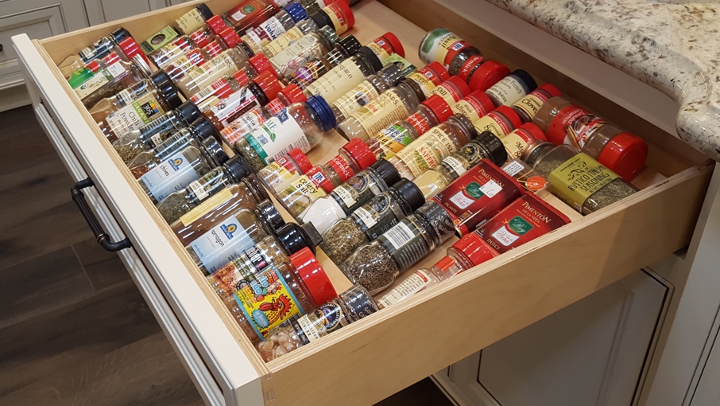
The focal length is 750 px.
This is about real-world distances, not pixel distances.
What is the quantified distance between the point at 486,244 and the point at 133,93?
570 mm

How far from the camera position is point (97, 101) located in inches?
43.4

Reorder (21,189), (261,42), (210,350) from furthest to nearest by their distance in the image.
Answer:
1. (21,189)
2. (261,42)
3. (210,350)

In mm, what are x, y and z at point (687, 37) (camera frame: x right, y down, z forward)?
(358, -181, 828)

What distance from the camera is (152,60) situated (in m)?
1.17

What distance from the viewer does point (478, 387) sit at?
1.49 m

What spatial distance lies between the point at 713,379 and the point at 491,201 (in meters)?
0.34

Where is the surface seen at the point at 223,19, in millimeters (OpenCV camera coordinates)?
(-227, -305, 1249)

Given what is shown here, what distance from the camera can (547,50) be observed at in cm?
97

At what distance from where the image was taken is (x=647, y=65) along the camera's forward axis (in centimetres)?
81

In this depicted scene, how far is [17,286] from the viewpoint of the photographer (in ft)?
6.21

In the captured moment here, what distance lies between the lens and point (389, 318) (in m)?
0.71

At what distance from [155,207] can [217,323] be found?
0.74 ft

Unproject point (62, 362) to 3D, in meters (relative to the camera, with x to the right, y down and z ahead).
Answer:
(-0.68, 0.37, 1.71)

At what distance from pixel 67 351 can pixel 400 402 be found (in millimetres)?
779

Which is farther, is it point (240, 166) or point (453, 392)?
point (453, 392)

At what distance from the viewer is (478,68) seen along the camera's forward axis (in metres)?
1.08

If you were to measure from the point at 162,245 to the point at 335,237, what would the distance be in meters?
0.20

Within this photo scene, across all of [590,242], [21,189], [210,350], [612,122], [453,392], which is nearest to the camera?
[210,350]

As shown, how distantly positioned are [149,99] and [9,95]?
1720mm

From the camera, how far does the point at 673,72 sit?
2.58ft

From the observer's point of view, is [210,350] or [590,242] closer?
[210,350]
